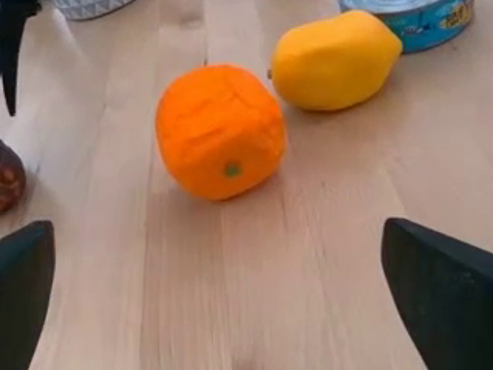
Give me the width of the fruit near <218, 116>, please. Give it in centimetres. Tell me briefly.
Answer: The width across the fruit near <218, 116> works out to 6.8 cm.
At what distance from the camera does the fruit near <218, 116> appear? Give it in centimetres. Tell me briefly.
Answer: The range from the camera to the fruit near <218, 116> is 25.7 cm.
